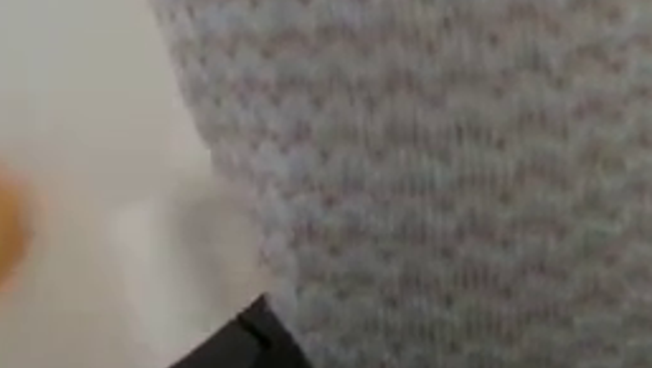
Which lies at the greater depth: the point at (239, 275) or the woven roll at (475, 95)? The point at (239, 275).
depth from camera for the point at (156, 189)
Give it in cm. Close to 24.0 cm.
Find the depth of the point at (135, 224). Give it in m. I'd estimate 0.239 m.
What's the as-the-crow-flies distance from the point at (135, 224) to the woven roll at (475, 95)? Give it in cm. That's roughly 19.3 cm.
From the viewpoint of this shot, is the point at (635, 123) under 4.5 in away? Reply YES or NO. YES.
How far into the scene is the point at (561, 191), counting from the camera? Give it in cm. About 6.1 cm from the camera.
